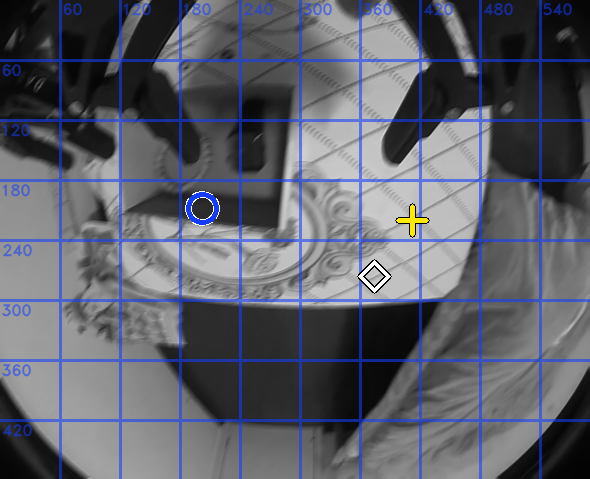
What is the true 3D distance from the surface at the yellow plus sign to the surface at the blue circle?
244 millimeters.
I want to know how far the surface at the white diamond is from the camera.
286 millimeters.
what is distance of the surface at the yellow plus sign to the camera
254 millimeters.
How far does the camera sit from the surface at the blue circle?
220 millimeters.
